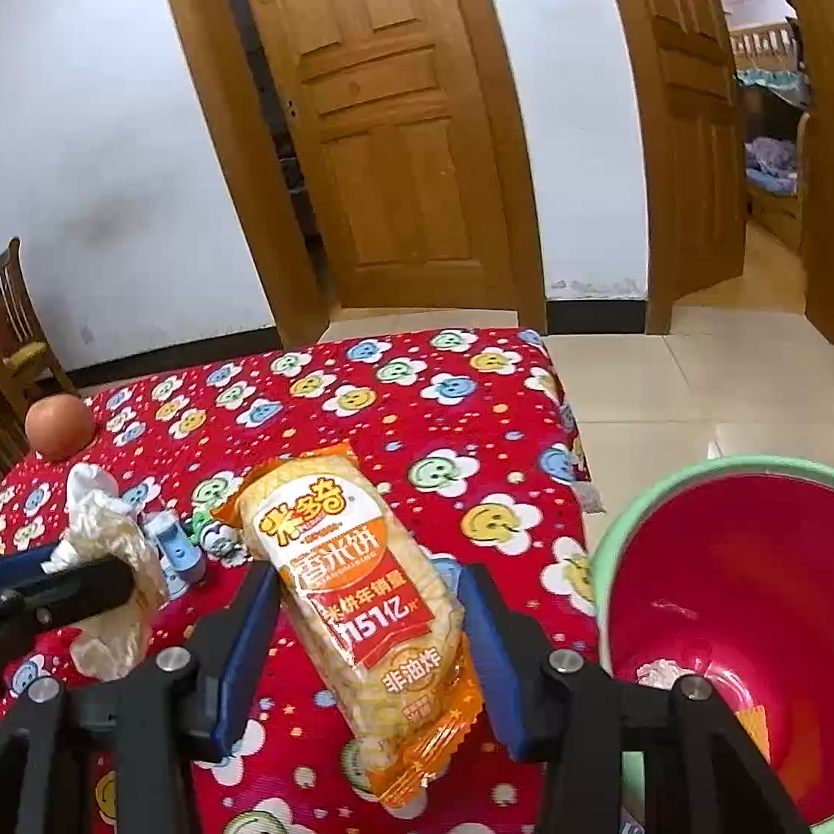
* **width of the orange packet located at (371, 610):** 3.9 centimeters
